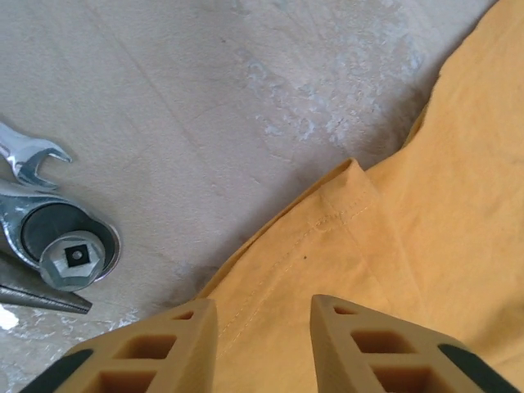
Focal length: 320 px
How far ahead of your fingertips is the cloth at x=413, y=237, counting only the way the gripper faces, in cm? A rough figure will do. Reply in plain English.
For the fingertips to be even with the cloth at x=413, y=237, the arm must advance 10cm.
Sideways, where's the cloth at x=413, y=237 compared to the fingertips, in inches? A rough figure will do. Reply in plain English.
The lateral shift required before the jaws line up with the cloth at x=413, y=237 is 4in to the right.
